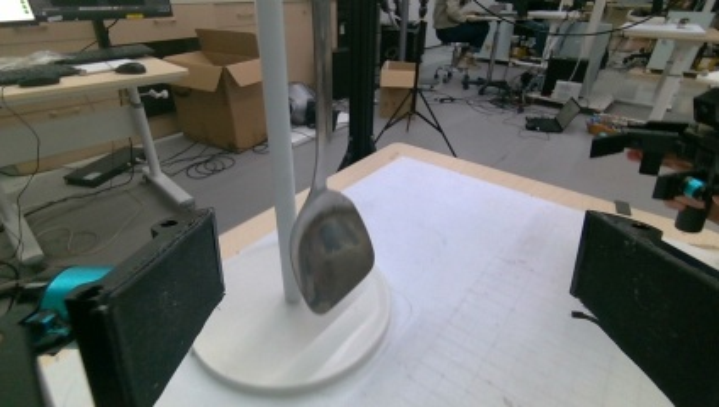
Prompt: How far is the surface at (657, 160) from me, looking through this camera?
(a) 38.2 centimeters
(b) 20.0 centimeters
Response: (a) 38.2 centimeters

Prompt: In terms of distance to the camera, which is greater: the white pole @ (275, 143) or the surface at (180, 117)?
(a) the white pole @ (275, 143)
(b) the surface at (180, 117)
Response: (b) the surface at (180, 117)

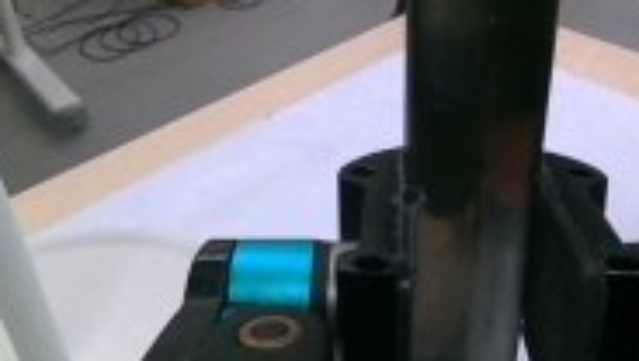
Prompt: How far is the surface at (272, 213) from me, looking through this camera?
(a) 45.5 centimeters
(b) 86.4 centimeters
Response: (a) 45.5 centimeters

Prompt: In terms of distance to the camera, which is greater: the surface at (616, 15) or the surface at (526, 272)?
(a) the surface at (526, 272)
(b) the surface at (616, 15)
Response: (b) the surface at (616, 15)

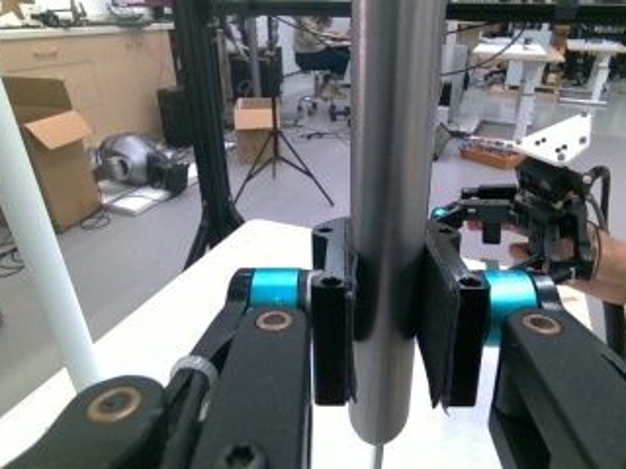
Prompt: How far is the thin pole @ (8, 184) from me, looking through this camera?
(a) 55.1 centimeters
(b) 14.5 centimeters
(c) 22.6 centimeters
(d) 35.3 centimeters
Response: (c) 22.6 centimeters

